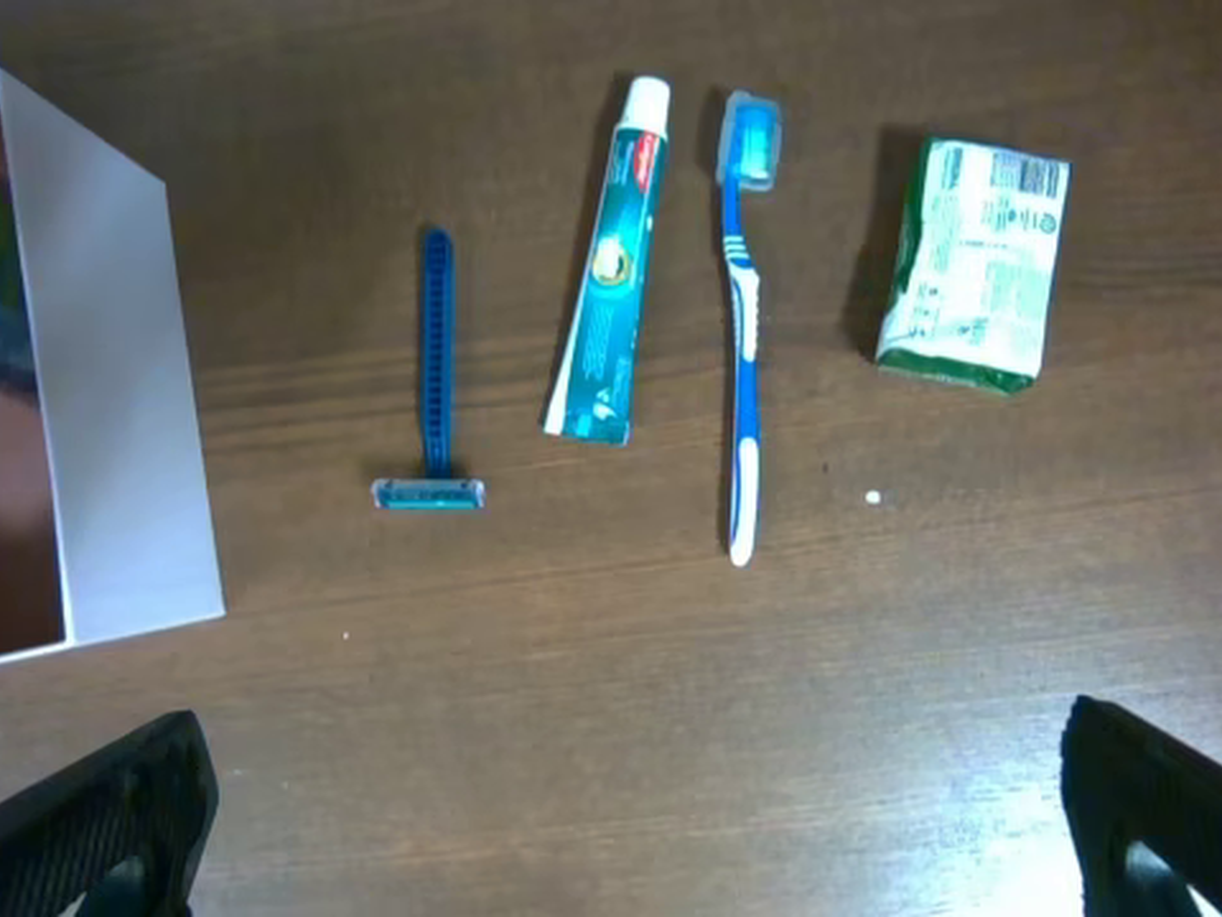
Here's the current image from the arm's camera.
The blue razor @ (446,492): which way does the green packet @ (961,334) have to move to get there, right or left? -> left
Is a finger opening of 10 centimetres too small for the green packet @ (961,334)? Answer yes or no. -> no
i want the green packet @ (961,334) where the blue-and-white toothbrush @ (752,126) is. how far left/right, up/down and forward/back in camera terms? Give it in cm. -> 7.1 centimetres to the left, then 8.8 centimetres up, then 3.0 centimetres forward
